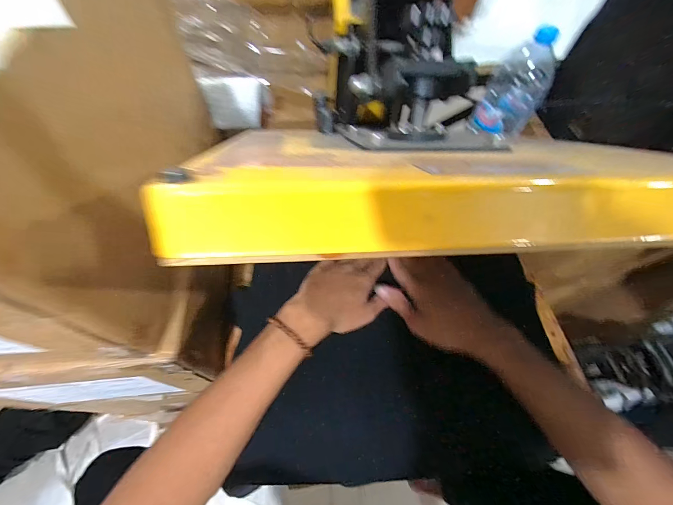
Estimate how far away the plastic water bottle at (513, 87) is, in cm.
51.0
